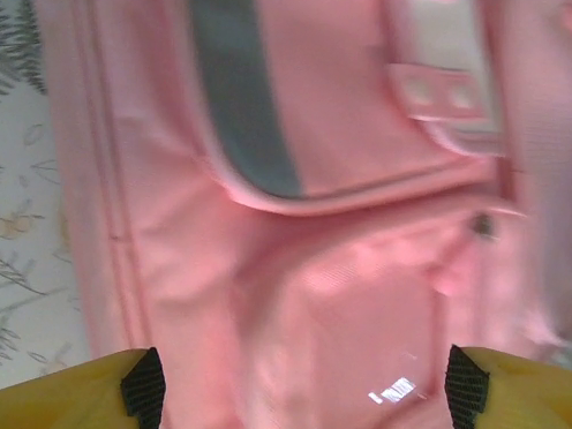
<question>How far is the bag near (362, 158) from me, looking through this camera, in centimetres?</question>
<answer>16.9 centimetres</answer>
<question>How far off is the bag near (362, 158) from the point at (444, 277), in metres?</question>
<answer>0.068 metres</answer>
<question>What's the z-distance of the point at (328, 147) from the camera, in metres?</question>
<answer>0.163 metres</answer>
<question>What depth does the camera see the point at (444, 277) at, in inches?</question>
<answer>7.7 inches</answer>
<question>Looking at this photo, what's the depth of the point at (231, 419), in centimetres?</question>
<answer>14.8 centimetres</answer>
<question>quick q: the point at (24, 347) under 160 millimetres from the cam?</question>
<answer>no</answer>
